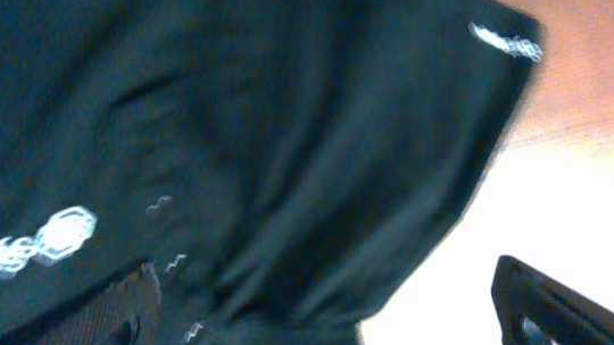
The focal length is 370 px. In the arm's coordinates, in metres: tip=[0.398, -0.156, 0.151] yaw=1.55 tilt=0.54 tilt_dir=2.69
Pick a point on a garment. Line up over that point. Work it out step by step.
Garment: at (245, 93)
Going straight down, the gripper lands at: (269, 201)
Error right in the picture ≈ -0.018 m
Error up in the picture ≈ 0.074 m
Picture right, in the arm's axes = (cos(yaw), sin(yaw)) = (cos(1.55), sin(1.55)) = (0.021, 1.000)
Picture up, in the arm's axes = (-sin(yaw), cos(yaw)) = (-1.000, 0.021)
Move = error right × picture right + error up × picture up = -0.018 × (0.021, 1.000) + 0.074 × (-1.000, 0.021) = (-0.074, -0.016) m
New position = tip + move = (0.398, -0.156) + (-0.074, -0.016) = (0.324, -0.172) m
Distance to move = √((-0.074)² + (-0.016)²) = 0.076 m
Already lined up (within 0.02 m)? 0.076 ≥ 0.02, so no
